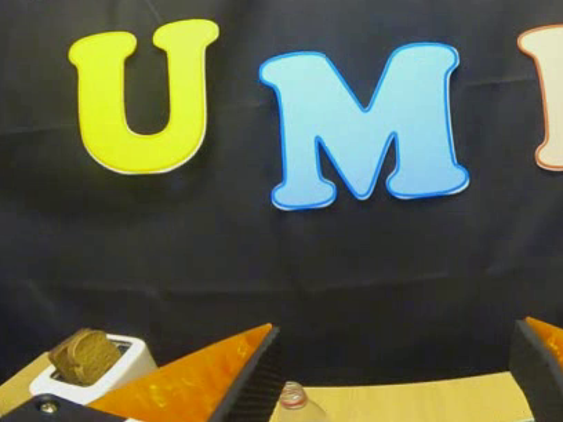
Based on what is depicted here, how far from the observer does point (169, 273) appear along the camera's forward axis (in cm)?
83.9

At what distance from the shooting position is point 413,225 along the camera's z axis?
0.738 metres

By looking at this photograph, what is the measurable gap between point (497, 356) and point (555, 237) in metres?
0.290

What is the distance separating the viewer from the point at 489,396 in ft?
1.951

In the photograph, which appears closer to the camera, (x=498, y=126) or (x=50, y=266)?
(x=498, y=126)

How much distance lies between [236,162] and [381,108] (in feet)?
0.902

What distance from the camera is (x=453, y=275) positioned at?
0.738 meters

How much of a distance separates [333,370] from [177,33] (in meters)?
0.780

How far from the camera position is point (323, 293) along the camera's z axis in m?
0.793

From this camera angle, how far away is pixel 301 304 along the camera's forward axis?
2.641 feet

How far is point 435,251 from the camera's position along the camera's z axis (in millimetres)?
737

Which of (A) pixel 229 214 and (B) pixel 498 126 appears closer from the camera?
(B) pixel 498 126

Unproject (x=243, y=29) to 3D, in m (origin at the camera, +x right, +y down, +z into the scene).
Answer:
(-0.082, -0.361, 0.735)

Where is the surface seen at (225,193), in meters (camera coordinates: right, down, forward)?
(-0.101, -0.033, 0.793)

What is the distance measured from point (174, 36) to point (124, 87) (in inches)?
5.68

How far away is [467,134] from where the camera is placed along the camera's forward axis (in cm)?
69.2

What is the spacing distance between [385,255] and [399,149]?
212 mm

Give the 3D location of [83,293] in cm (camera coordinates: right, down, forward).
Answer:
(-42.3, 20.4, 85.7)

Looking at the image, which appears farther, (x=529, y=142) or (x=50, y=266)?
(x=50, y=266)

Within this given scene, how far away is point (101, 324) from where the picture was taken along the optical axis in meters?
0.873

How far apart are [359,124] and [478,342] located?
1.689 ft
